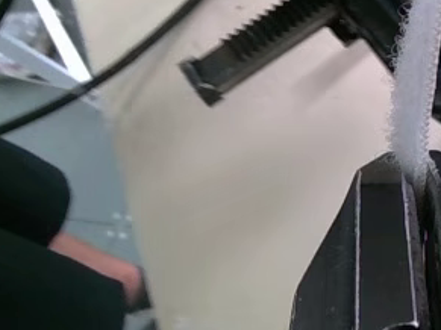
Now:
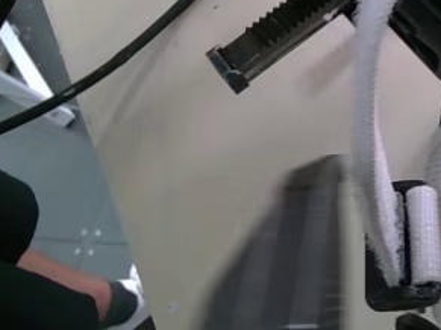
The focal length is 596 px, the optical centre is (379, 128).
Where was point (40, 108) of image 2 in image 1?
[47, 106]
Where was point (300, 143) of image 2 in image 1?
[297, 155]
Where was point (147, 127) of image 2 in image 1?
[150, 131]
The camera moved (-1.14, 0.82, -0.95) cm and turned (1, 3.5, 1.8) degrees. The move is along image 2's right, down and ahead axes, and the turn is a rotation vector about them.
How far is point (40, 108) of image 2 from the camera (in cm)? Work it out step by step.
Match in image 1: (47, 106)
Lens distortion: too large to triangulate
Depth ≈ 24.7 cm
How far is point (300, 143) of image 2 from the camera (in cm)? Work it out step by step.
Match in image 1: (297, 155)
Lens distortion: small
Corrected for the turn = (297, 155) rotated by (-1, -3.5, -1.8) degrees = (261, 169)
Disparity in x = 261 − 300 = -39 px
Pixels from centre = 261 − 379 = -118 px
Depth = (focal length × move right − pixels from centre × move ahead) ÷ disparity = (596 × (-1.14) − (-118) × (-0.95)) ÷ (-39) = (-679.44 − 112.1) ÷ (-39) = -791.54 ÷ (-39) = 20.3 cm
